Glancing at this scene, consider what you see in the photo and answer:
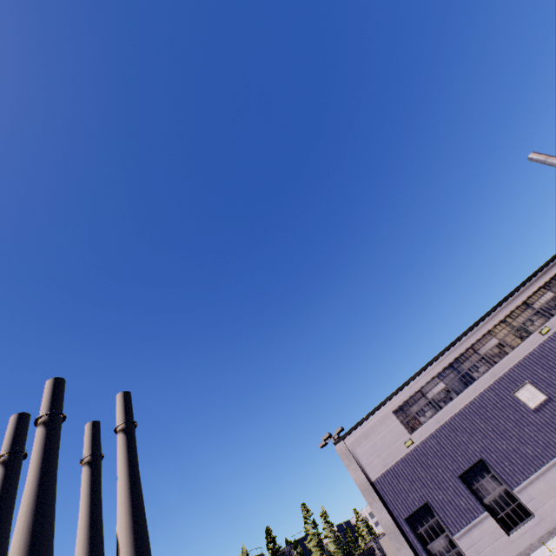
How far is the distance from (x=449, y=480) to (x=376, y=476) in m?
3.64

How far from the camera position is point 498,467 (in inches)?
525

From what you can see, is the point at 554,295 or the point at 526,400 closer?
the point at 526,400

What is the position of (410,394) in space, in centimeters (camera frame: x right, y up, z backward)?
(795, -701, -1669)

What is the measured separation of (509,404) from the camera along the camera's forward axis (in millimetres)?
14188

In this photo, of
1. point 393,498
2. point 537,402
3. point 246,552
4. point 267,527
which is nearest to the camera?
point 537,402

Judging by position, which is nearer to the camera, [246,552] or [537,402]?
[537,402]

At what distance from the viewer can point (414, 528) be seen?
13984 mm

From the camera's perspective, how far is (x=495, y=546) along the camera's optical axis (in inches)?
482

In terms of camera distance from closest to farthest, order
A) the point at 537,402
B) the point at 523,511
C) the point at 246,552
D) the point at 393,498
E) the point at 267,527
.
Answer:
1. the point at 523,511
2. the point at 537,402
3. the point at 393,498
4. the point at 246,552
5. the point at 267,527

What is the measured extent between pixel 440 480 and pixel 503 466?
117 inches

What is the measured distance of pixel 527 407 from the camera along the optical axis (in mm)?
13773

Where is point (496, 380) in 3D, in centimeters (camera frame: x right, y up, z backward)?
(1172, -547, -1491)

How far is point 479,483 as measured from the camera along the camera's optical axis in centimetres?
1354

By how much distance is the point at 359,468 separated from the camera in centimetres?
1614

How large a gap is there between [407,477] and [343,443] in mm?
3719

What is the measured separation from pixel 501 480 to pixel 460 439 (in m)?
2.10

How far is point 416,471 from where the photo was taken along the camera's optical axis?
48.8ft

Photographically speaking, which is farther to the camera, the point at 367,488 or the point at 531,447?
the point at 367,488

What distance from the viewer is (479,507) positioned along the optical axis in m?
13.1

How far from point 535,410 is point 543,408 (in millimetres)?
328

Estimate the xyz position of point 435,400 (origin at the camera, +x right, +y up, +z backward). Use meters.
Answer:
(9.09, -7.04, -16.03)

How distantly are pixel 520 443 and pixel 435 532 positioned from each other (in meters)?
5.98
